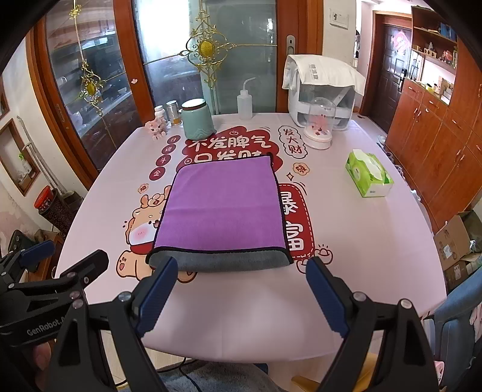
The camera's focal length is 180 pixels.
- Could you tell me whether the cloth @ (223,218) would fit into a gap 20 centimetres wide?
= No
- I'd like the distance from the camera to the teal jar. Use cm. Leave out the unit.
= 56.5
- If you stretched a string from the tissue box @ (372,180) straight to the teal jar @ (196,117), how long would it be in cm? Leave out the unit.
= 57.8
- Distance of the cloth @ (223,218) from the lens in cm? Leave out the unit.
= 41.3
